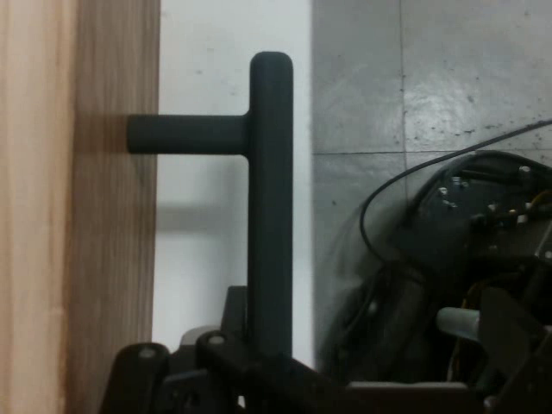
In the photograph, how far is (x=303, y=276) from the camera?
0.248 meters

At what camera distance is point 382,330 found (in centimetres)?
63.2

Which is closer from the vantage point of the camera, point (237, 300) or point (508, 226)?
point (237, 300)

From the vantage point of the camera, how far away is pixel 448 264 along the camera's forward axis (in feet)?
2.143

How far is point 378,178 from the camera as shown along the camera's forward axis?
78.6cm

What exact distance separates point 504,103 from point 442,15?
0.543 feet

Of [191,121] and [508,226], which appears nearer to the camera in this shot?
[191,121]

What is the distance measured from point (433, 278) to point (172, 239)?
1.553 feet

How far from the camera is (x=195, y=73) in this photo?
257mm

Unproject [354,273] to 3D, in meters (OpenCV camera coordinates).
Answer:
(0.115, 0.099, 0.767)

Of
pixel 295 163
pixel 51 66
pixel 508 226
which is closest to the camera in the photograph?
pixel 51 66

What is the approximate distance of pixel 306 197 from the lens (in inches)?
9.83

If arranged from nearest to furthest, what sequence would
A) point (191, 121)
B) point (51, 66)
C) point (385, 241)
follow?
1. point (51, 66)
2. point (191, 121)
3. point (385, 241)

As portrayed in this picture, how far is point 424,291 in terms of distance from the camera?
0.638 meters

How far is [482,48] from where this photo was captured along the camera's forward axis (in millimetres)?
817

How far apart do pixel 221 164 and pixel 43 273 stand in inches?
6.25

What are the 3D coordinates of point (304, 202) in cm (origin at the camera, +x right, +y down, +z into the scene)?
(1.4, -0.2, 25.0)

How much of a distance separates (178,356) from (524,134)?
2.647 feet

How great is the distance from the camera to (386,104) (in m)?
0.799

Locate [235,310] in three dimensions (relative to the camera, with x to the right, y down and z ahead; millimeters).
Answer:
(-12, 31, 156)

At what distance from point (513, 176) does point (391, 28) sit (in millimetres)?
303

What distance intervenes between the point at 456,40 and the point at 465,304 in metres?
0.425

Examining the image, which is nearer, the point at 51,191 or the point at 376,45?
the point at 51,191
